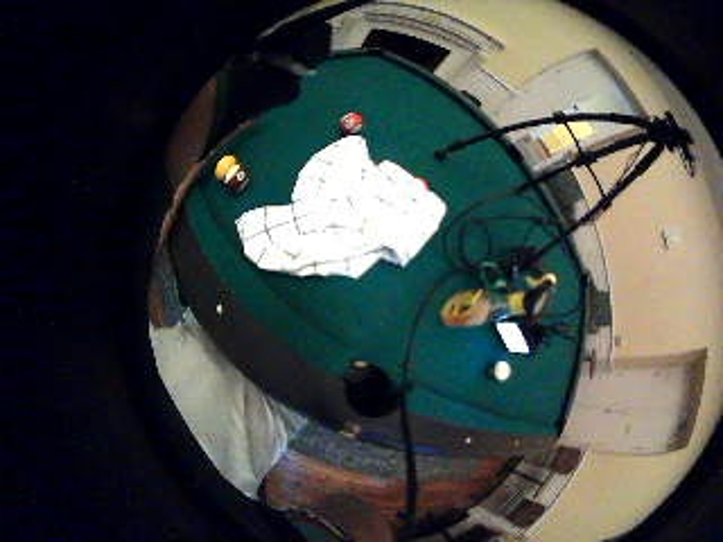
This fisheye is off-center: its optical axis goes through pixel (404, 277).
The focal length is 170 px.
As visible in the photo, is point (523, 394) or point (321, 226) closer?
point (321, 226)

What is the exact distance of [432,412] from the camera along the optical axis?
298 mm

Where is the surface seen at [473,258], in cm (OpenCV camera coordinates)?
(18.1, -4.9, 43.1)

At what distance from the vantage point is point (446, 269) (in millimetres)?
395

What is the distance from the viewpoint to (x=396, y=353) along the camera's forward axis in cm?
32.0

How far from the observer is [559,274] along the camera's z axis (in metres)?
0.61

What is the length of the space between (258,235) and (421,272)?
338 mm

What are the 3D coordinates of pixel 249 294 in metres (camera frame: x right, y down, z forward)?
(-0.256, 0.029, 0.217)

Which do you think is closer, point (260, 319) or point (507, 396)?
point (260, 319)

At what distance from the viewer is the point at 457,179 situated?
472 mm

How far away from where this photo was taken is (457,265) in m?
0.39

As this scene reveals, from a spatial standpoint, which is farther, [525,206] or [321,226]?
[525,206]

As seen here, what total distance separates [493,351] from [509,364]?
93 mm

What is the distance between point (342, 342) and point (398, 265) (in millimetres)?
188

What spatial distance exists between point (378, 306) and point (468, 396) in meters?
0.33

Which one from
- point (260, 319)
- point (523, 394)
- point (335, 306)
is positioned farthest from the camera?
point (523, 394)

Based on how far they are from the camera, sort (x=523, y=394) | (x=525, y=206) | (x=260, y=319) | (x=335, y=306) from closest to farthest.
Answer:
1. (x=260, y=319)
2. (x=335, y=306)
3. (x=523, y=394)
4. (x=525, y=206)

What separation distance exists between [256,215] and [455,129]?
0.78 m

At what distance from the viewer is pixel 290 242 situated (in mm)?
270

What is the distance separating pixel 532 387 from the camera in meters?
0.43

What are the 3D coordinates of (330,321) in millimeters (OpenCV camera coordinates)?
(-132, 81, 288)

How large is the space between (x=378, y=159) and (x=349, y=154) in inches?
3.36

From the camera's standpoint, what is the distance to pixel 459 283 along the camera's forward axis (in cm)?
41.0
